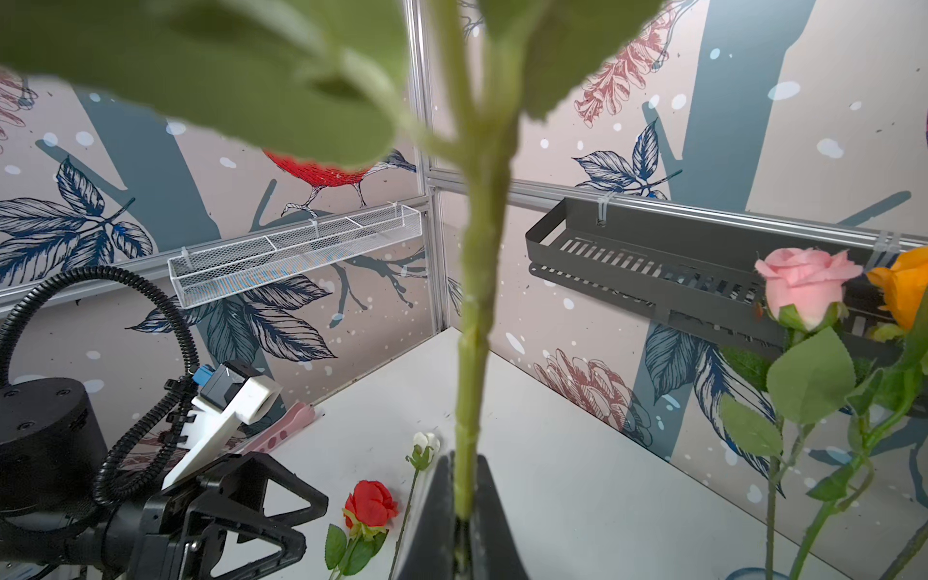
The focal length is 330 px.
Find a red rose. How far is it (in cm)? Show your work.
Location: (372, 504)
Edge pixels: (354, 488), (389, 519)
Size in the image = sqrt((389 - 354)^2 + (519 - 488)^2) = 47 px
Physical size: about 7.0 cm
Distance from the camera = focal length * physical size / size in the image = 330 * 7.0 / 47 = 49.1 cm
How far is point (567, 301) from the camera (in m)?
0.672
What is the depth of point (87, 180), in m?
0.467
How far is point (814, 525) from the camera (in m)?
0.242
